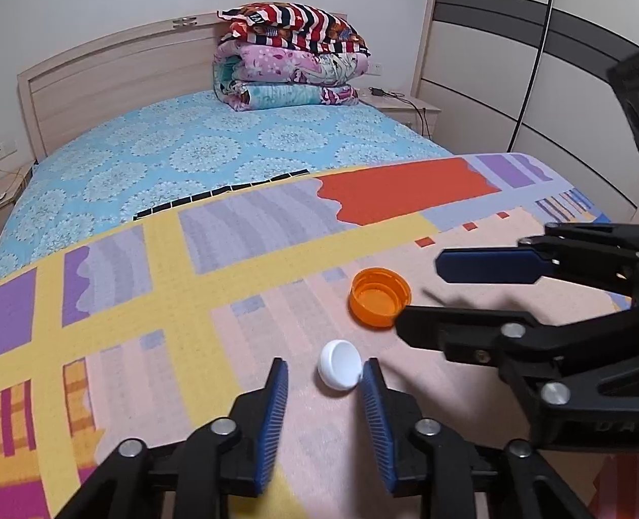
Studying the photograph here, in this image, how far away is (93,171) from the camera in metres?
0.815

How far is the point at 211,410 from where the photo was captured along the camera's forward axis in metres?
0.112

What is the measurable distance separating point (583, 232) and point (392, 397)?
12.8 centimetres

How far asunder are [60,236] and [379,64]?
6.561ft

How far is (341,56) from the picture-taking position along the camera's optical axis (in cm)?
120.8

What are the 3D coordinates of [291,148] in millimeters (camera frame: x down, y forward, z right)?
(-341, 908, -84)

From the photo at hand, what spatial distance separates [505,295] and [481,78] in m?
1.967

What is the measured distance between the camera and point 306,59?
44.66 inches

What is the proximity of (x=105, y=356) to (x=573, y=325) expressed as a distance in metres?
0.189

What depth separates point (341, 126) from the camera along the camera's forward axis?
110.4 cm

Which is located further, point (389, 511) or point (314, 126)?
point (314, 126)

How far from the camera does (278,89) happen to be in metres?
1.182

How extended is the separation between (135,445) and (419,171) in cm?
28.1

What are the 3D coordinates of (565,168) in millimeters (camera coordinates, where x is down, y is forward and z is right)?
(-531, 1233, 1303)

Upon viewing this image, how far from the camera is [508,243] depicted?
0.210 metres

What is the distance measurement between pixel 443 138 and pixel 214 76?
1517 millimetres

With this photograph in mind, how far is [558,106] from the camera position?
3.728 ft

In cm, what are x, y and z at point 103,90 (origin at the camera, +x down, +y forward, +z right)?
(-87.2, 110.0, -106.2)

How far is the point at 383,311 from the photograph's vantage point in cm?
15.1

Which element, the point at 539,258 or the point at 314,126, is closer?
the point at 539,258

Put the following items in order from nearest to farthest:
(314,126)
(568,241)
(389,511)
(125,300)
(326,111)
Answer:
(389,511)
(568,241)
(125,300)
(314,126)
(326,111)

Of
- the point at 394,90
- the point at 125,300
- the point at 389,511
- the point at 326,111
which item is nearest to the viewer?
the point at 389,511
